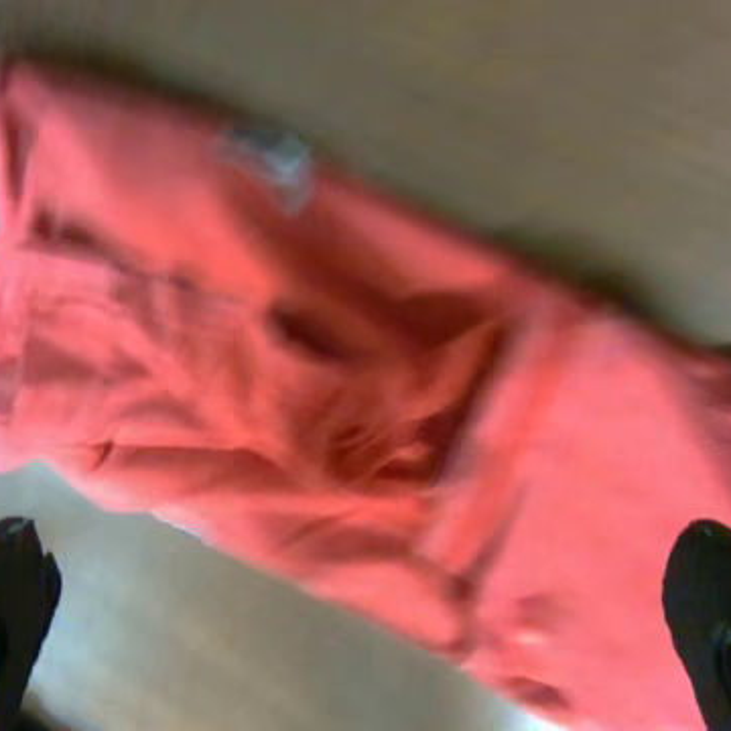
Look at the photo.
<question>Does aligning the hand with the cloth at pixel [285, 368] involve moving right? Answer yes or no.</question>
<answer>no</answer>
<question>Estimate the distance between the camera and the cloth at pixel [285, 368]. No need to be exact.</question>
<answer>approx. 11 inches</answer>
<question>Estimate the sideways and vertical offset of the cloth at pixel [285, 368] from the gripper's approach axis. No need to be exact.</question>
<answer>left by 1 inch / down by 2 inches</answer>
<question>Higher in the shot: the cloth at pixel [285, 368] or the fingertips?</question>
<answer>the cloth at pixel [285, 368]</answer>
